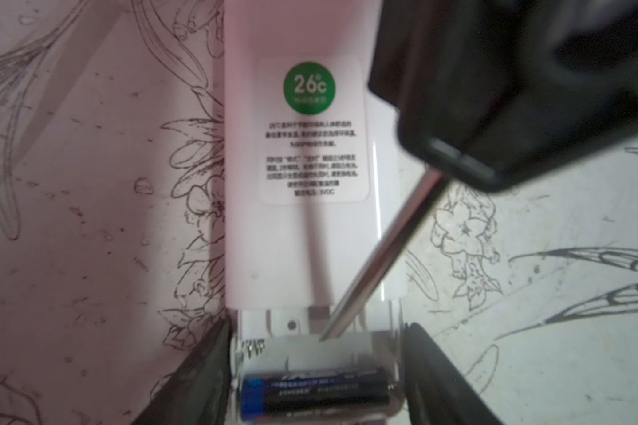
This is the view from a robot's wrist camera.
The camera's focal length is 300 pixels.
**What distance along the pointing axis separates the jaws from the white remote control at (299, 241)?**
0.006 m

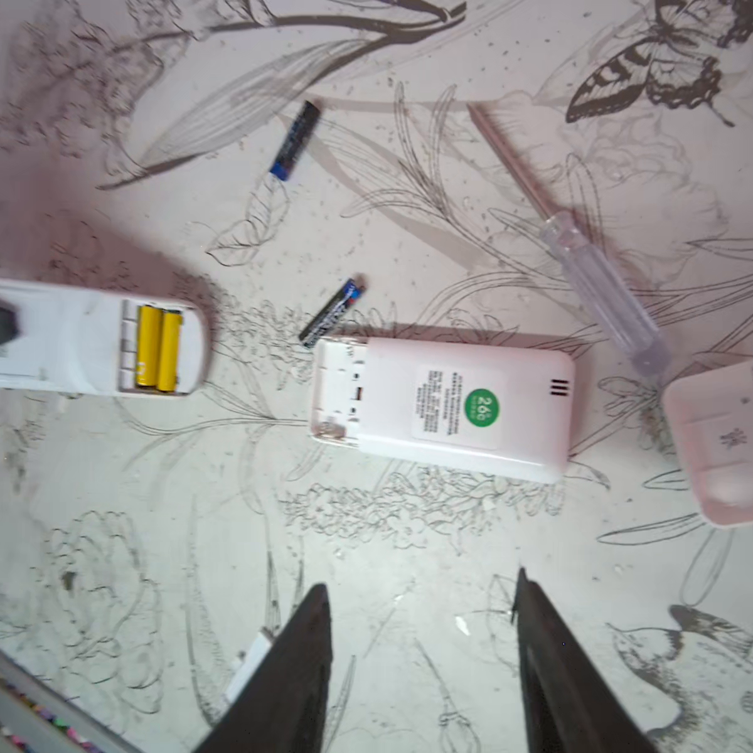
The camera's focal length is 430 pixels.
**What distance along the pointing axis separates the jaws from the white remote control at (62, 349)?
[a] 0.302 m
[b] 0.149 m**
[b]

